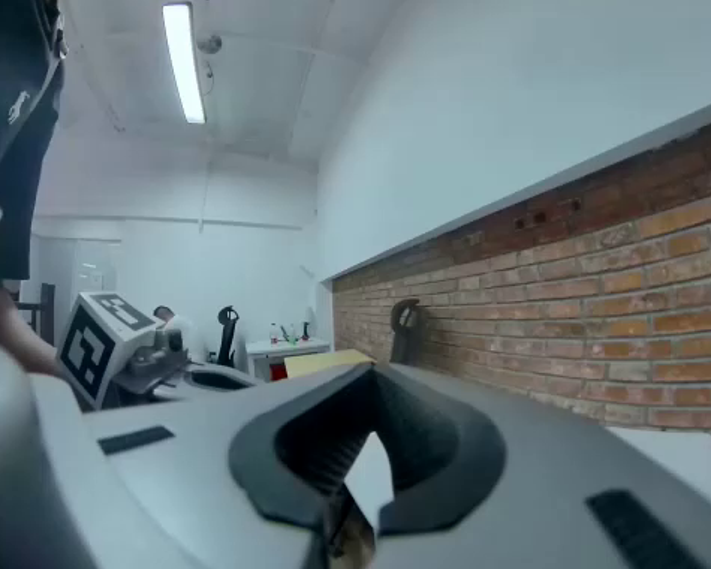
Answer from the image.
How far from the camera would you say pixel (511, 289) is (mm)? 641 mm.
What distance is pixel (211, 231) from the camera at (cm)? 219.7 cm.
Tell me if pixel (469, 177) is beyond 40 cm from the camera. Yes.
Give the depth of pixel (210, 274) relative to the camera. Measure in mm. 2161 mm.
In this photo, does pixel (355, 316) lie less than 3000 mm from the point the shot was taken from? Yes.
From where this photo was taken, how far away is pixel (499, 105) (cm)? 46.5 cm.
